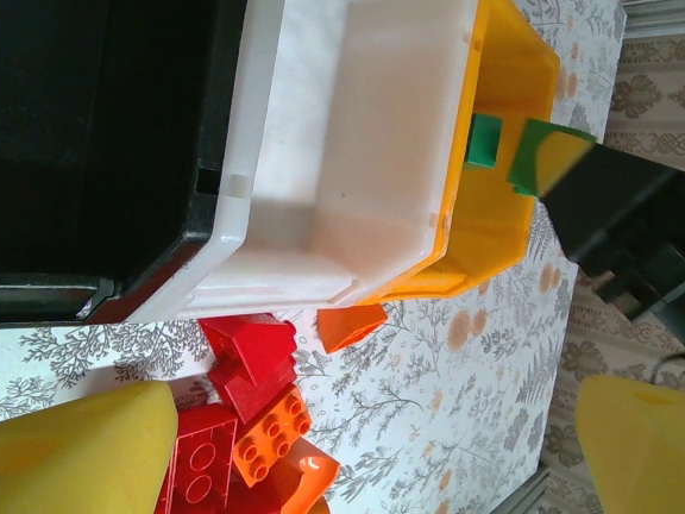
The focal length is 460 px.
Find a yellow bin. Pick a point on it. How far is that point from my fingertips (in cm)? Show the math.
Where the fingertips would meet: pixel (375, 398), depth ≈ 9.4 cm
Yellow bin: pixel (511, 70), depth ≈ 31.2 cm
Forward = object depth − fingertip depth = 31.2 − 9.4 = 21.8 cm
Right of the fingertips ≈ 9.6 cm
Down from the fingertips ≈ -14.1 cm
Total distance = √(forward² + right² + down²) = √(21.8² + 9.6² + (-14.1)²) = 27.7 cm
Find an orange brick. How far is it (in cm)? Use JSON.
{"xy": [265, 442], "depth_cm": 24.5}
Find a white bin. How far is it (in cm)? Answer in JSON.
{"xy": [358, 94], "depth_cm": 25.6}
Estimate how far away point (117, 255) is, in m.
0.156
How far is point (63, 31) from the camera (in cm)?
16.3
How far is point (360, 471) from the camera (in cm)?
35.1
